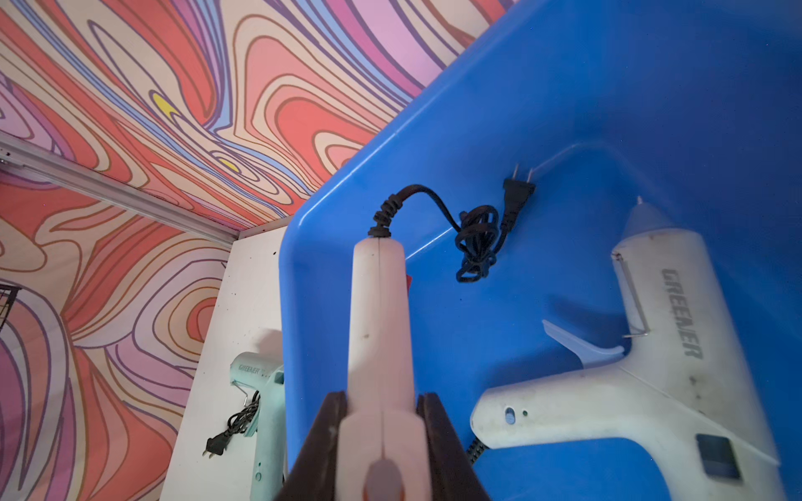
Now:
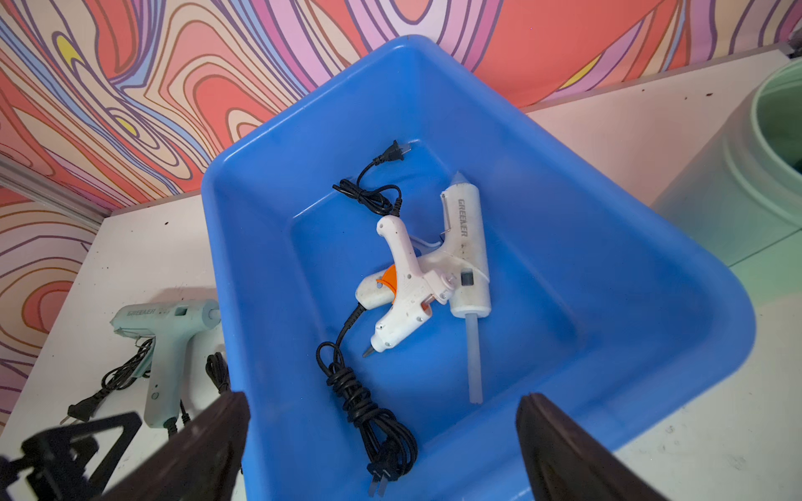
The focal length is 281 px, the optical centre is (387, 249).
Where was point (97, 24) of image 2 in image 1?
[176, 74]
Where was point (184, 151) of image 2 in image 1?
[281, 181]
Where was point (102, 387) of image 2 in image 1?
[228, 427]
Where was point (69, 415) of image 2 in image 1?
[207, 449]
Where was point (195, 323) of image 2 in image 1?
hidden
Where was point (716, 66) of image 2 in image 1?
out of view
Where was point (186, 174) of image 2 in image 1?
[287, 200]
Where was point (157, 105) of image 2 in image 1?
[247, 141]
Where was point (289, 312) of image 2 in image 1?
hidden
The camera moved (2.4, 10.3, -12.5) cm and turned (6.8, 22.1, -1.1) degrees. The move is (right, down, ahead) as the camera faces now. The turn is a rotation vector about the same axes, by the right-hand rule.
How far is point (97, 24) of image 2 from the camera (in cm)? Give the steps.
Match in image 1: (176, 74)
Lens distortion: small, but non-square pixels can throw off triangulation
Depth by eye ≈ 34.5 cm
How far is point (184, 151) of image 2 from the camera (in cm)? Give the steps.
Match in image 1: (281, 181)
Lens distortion: small
Without the rotation = (281, 181) rotated by (-6.8, -22.1, 1.1) degrees = (134, 199)
Parallax in x = 134 - 184 = -50 px
Pixels from centre = 134 - 387 = -253 px
Depth = (focal length · move right - pixels from centre · move ahead) / parallax = (281 · 2.4 - (-253) · (-12.5)) / (-50) = (674.4 - 3162.5) / (-50) = -2488.1 / (-50) = 49.8 cm
